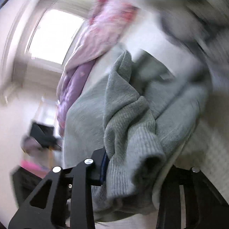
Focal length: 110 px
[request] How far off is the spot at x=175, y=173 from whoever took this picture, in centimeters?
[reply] 6.3 cm.
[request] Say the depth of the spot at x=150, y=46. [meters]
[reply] 0.231 m.
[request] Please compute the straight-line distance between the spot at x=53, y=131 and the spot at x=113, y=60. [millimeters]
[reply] 1792 mm.
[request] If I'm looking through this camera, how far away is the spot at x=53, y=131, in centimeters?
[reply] 172.5 cm.
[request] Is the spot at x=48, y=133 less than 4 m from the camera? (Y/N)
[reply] Y.
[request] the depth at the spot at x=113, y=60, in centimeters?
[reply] 41.1 cm.
